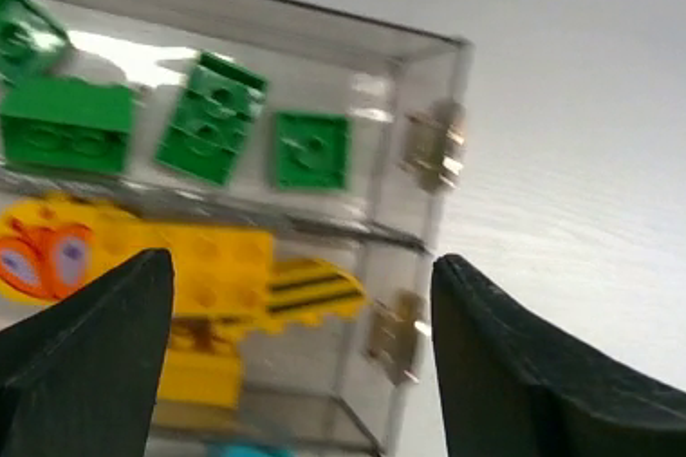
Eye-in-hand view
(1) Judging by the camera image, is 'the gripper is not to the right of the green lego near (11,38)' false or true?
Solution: False
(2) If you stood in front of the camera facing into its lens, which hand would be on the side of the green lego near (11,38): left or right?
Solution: Right
